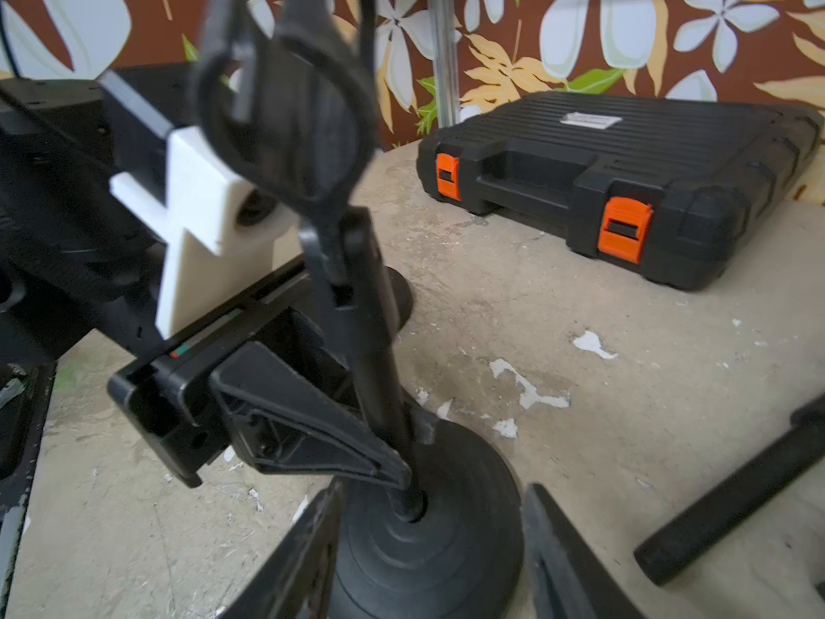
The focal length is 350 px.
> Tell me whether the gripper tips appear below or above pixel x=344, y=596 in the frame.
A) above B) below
A
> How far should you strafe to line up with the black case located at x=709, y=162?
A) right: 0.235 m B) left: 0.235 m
A
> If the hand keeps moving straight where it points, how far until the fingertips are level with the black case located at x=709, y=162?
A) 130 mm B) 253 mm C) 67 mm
B
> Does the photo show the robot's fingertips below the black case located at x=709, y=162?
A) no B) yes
B
